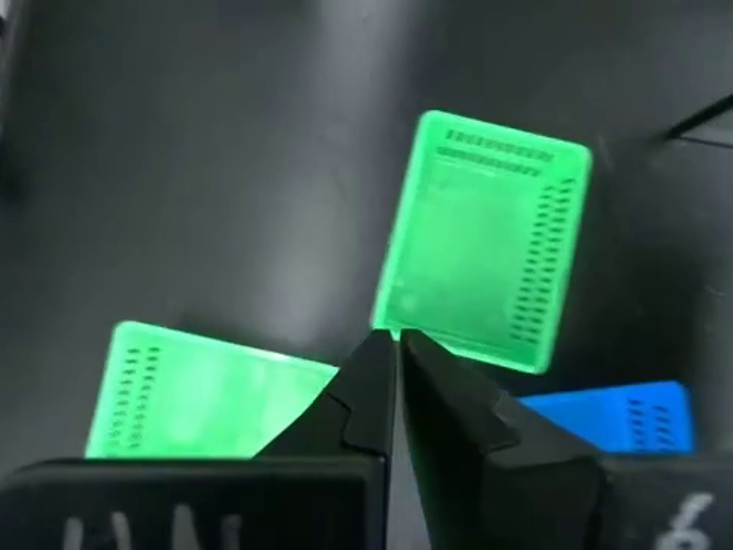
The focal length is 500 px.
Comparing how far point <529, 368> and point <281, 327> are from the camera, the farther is point <281, 327>.
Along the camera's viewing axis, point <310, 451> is 59 millimeters out.
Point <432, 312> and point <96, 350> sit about 254 millimeters from each other.
